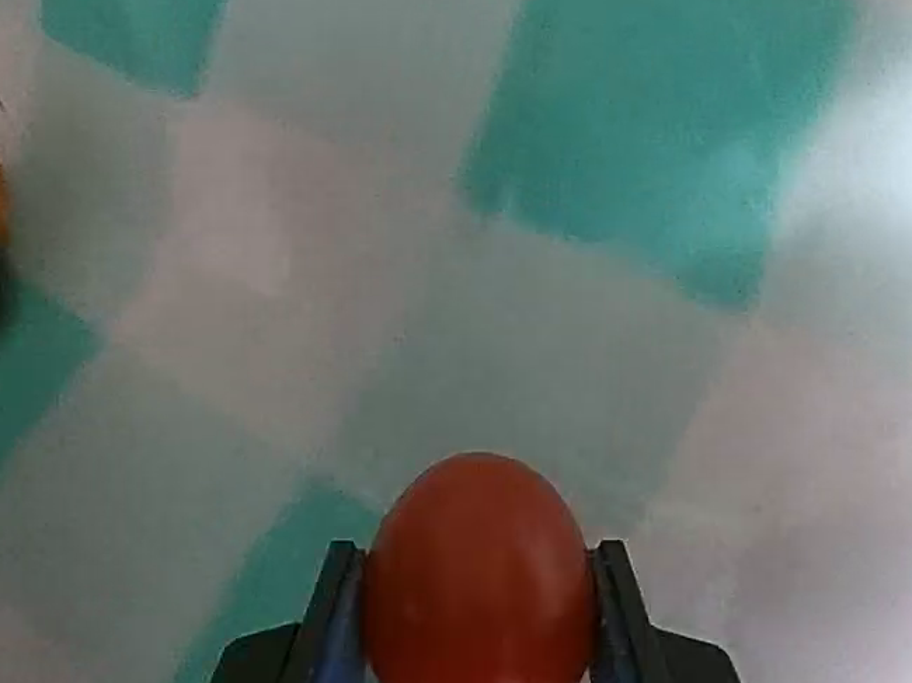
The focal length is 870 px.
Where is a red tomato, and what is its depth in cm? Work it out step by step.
Location: (474, 581)
Edges: (362, 598), (594, 598)
Size in pixels = 594 - 362 = 232 px
Physical size ~ 2.9 cm
Distance = focal length * physical size / size in pixels = 870 * 2.9 / 232 = 10.9 cm
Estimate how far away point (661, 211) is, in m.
0.129
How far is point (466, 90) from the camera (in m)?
0.137
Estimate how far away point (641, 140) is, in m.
0.127
